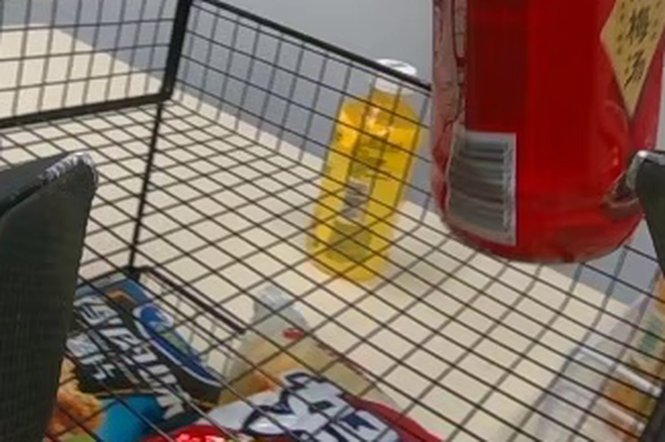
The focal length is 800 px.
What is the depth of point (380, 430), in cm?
27.5
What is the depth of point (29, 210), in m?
0.080
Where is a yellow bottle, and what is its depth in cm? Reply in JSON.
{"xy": [378, 125], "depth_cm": 54.2}
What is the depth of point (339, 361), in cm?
32.4
